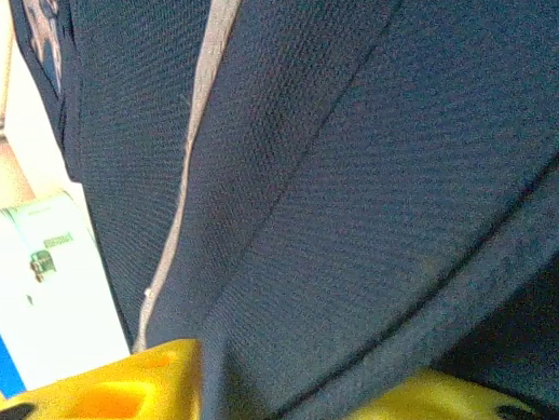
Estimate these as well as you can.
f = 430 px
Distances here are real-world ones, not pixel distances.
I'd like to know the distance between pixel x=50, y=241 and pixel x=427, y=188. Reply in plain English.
About 22.1 inches apart.
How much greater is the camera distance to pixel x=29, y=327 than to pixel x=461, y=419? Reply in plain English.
23.2 inches.
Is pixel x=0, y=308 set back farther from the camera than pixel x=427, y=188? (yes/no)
Yes.
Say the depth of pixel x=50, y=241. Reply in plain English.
Approximately 20.7 inches.
